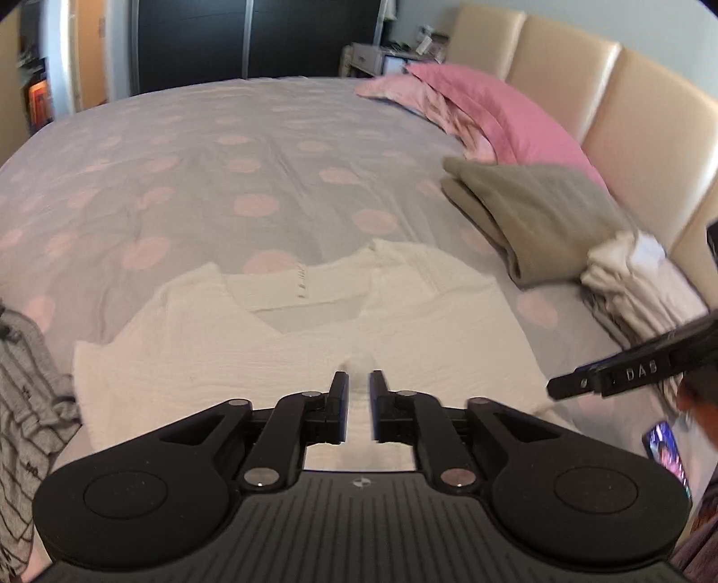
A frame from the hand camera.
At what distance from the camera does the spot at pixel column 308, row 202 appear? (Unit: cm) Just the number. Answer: 50.0
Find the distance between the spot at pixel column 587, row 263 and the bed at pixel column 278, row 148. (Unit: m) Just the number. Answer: 0.619
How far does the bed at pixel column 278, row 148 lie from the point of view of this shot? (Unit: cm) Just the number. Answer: 62.7
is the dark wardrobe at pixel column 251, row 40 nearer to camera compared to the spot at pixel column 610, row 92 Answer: no
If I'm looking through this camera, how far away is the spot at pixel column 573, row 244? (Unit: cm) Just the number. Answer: 47.0
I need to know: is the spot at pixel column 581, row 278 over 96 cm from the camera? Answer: no
